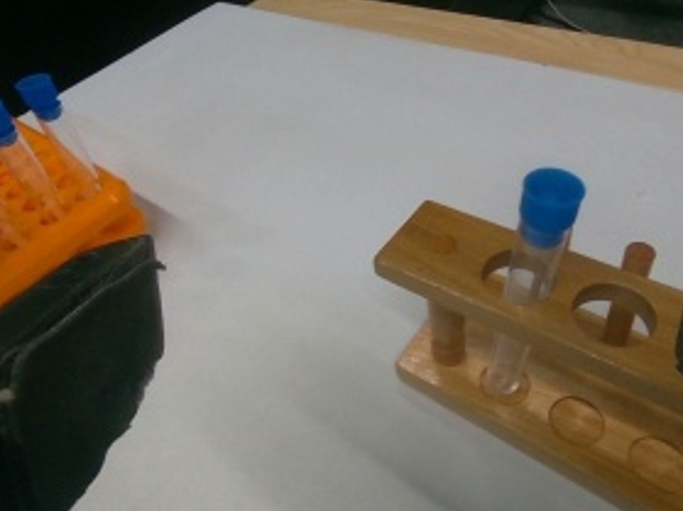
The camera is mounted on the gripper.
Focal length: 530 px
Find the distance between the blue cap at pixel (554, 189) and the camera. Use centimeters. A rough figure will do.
14cm
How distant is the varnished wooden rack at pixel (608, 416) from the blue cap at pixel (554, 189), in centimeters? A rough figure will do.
11cm
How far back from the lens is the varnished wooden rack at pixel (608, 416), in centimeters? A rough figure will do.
20cm
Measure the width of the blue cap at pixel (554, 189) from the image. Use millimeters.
14mm
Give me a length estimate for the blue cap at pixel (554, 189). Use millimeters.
22mm
